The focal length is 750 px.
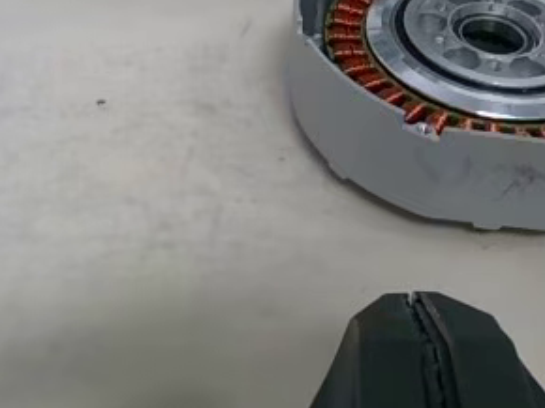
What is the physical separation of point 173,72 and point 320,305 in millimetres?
82

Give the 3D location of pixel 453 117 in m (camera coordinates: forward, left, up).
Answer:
(0.153, -0.038, 0.018)

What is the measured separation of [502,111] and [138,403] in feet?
0.30

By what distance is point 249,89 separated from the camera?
19.1 cm

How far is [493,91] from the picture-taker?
0.16 metres

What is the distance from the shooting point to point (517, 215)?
149 millimetres

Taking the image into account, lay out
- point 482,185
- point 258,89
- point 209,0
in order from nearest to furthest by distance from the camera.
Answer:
point 482,185 < point 258,89 < point 209,0

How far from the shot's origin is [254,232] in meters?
0.16

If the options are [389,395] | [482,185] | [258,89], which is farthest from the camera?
[258,89]

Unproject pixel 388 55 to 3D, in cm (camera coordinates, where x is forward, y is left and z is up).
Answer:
(16.5, -2.6, 3.3)

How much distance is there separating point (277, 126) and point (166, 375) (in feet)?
0.24

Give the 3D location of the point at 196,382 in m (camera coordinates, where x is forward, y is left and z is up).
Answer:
(0.130, 0.013, -0.031)

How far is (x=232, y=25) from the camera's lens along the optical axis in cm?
21.1

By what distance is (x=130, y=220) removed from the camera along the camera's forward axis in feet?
0.52

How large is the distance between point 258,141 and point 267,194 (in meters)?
0.02

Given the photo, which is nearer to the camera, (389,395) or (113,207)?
(389,395)

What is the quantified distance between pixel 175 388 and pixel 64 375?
0.02 m

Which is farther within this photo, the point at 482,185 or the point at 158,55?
the point at 158,55

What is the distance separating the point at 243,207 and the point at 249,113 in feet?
0.10

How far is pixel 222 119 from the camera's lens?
0.598ft

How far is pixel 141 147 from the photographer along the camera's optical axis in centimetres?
17.5

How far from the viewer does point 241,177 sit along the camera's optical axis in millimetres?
168

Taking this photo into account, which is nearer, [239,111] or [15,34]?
[239,111]
